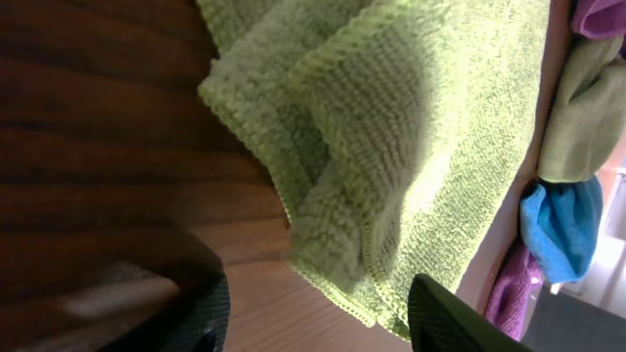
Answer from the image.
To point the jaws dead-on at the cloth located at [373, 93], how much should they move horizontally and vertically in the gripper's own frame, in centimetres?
Move the gripper 2 centimetres right and 5 centimetres up.
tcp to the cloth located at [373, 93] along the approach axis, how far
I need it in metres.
Something like 0.03 metres.
